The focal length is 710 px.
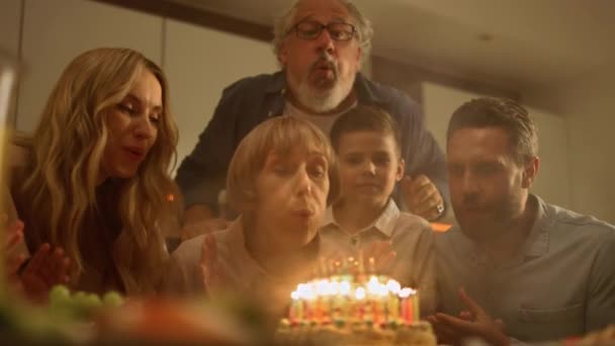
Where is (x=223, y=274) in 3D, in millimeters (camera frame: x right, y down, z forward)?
(-157, 189, 1331)

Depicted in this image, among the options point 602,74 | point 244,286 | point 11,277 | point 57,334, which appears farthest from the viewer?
point 602,74

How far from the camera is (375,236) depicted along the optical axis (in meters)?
1.45

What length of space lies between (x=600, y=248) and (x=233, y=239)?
2.51ft

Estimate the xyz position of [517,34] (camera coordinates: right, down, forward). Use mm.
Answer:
(496, -326, 1688)

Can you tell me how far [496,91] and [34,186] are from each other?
39.7 inches

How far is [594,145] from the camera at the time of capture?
5.35ft

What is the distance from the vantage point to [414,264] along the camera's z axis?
146cm

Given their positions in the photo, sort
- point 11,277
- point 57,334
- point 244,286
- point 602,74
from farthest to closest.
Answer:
point 602,74 → point 244,286 → point 11,277 → point 57,334

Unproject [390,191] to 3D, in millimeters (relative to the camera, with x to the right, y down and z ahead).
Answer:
(174, 39, 1487)

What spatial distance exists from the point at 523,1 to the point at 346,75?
1.64 feet

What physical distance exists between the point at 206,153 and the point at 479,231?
1.94 feet

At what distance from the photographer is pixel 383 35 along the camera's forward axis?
1.58 m

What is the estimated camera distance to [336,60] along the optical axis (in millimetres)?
1515

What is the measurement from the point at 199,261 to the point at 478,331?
22.4 inches

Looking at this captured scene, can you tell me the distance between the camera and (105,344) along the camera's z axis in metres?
0.36

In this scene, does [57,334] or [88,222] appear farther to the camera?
[88,222]

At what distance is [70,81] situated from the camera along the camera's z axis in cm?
134

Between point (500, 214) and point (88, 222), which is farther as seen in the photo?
point (500, 214)

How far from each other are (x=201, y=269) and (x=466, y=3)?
868 millimetres

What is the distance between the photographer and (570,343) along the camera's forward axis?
706mm

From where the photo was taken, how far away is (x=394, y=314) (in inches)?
44.8

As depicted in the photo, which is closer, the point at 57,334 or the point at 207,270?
the point at 57,334
